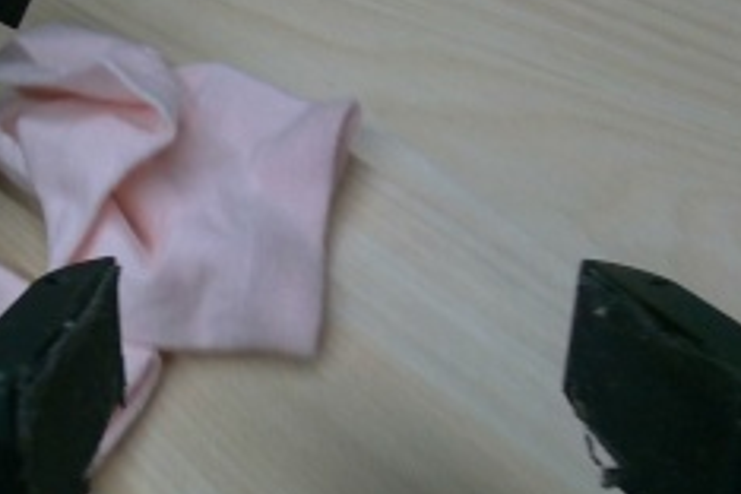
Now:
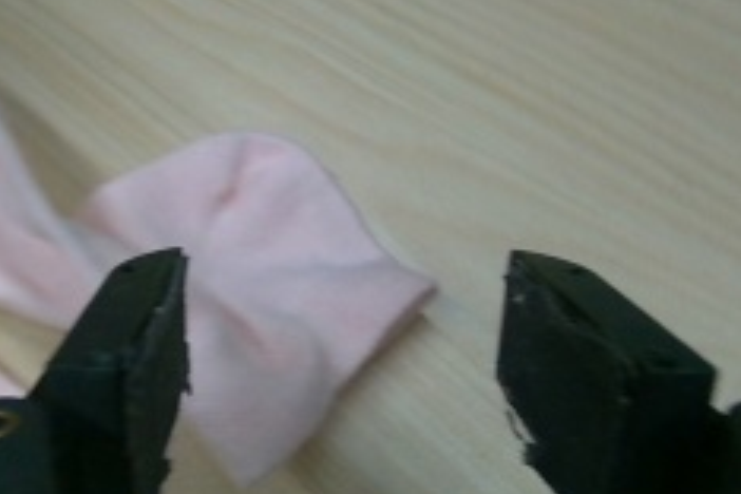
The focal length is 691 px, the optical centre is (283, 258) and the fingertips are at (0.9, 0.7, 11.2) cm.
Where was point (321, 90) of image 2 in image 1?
[313, 11]
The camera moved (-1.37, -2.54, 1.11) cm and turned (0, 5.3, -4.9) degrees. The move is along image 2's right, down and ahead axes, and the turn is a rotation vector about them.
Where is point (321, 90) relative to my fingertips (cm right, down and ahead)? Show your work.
Same point in image 1: (313, 11)
Lens distortion: small
Corrected for the turn = (313, 11) rotated by (0, -5.3, 4.9) degrees = (270, 12)
Parallax in y = 12 − 90 = -78 px
Pixels from centre = 12 − 258 = -246 px
Depth = (focal length × move down − pixels from centre × move ahead) ÷ parallax = (691 × (-2.54) − (-246) × 1.11) ÷ (-78) = (-1755.14 − (-273.06)) ÷ (-78) = -1482.08 ÷ (-78) = 19.0 cm
Right of the camera = (x − centre x) × depth ÷ focal length = (321 − 283) × 19.0 ÷ 691 = 1.0 cm
Down from the camera = (y − centre y) × depth ÷ focal length = (90 − 258) × 19.0 ÷ 691 = -4.6 cm
Offset = (right, down, depth) − fingertips = (1.0, -4.6, 19.0) − (0.9, 0.7, 11.2) = (0.1, -5.3, 7.8) cm
Between the fingers? no
